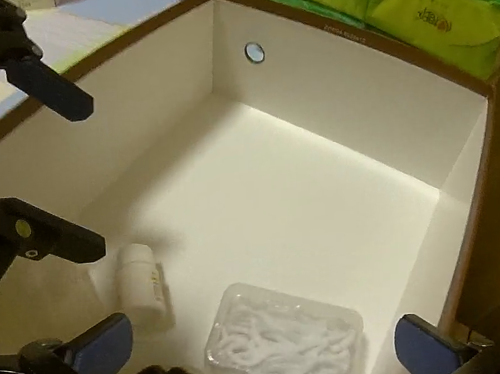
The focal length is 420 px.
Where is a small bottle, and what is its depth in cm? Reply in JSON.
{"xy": [141, 279], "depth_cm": 25.0}
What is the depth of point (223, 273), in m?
0.286
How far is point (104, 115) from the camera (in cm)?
28.1
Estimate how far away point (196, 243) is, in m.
0.299
